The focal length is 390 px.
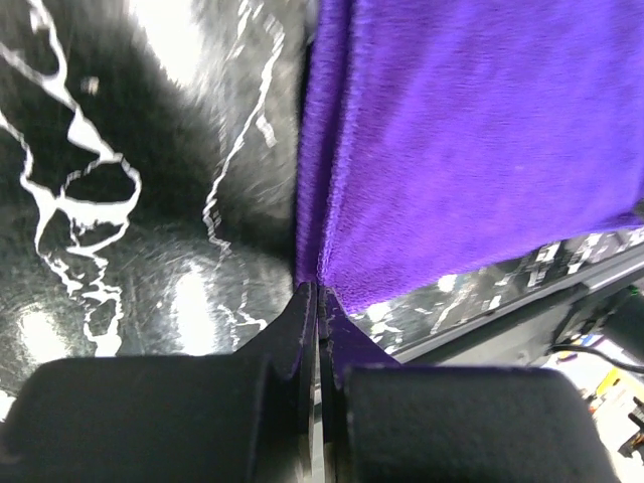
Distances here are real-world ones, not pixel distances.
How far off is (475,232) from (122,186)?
0.518 ft

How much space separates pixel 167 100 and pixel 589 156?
8.17 inches

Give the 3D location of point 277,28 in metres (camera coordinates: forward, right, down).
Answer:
(0.104, -0.012, -0.058)

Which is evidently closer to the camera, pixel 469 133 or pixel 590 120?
pixel 469 133

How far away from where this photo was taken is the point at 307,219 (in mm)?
143

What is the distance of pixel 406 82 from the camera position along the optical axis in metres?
0.13

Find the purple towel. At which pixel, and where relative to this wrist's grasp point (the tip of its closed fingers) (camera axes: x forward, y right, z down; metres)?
[473, 140], offset (0.010, 0.063, -0.062)

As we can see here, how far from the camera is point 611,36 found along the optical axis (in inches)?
6.44

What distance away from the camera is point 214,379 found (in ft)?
0.11

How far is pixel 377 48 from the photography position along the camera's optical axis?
0.12 meters

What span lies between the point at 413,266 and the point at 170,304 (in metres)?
0.11

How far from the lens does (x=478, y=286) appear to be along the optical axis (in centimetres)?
25.7

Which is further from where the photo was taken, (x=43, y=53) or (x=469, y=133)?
(x=469, y=133)

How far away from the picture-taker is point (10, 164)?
9.0 cm

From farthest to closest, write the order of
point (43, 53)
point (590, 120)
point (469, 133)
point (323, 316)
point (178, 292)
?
point (590, 120) → point (469, 133) → point (178, 292) → point (323, 316) → point (43, 53)

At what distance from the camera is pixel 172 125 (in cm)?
10.4

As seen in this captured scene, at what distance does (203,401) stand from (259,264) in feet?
0.38

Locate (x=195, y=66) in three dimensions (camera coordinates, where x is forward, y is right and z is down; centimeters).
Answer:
(9.9, -3.2, -4.5)
